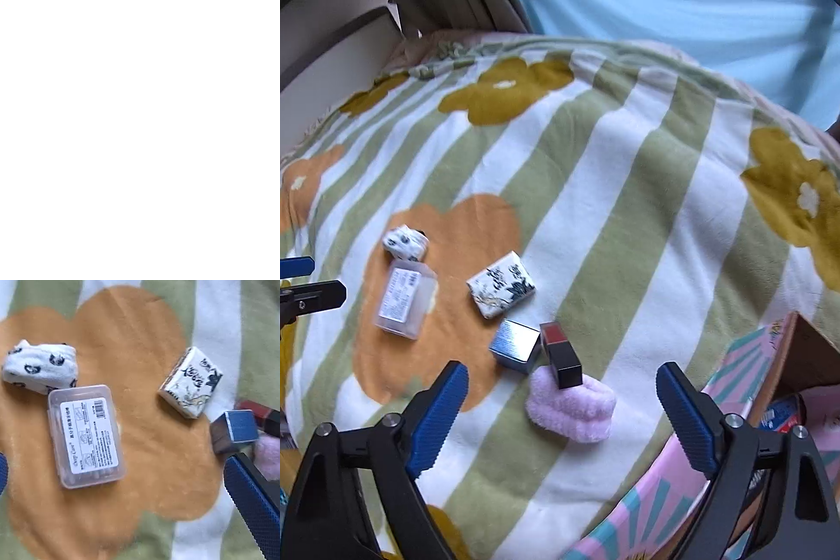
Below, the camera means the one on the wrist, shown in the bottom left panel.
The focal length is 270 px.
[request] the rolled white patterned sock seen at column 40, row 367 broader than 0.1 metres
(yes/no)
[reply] no
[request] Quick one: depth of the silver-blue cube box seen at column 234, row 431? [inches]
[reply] about 10 inches
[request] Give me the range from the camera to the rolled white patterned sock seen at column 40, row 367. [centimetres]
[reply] about 23 centimetres
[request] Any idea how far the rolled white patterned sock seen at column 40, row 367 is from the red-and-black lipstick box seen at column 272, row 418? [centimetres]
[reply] about 24 centimetres
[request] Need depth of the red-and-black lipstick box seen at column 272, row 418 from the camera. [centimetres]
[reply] about 25 centimetres
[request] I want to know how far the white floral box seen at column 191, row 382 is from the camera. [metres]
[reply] about 0.26 metres
